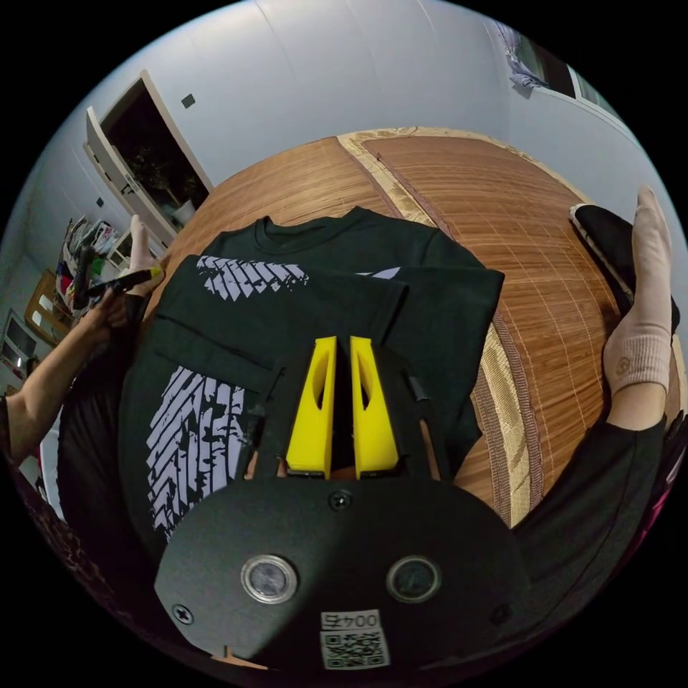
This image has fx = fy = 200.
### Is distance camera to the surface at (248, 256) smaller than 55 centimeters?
Yes.

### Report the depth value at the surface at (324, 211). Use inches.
About 14.6 inches from the camera.

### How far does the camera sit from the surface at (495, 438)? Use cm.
Approximately 14.7 centimeters.

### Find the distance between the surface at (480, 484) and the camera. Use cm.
Close to 13.4 centimeters.

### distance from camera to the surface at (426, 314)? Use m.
Somewhere near 0.200 meters.

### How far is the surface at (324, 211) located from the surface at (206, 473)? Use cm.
Roughly 51.2 centimeters in a straight line.

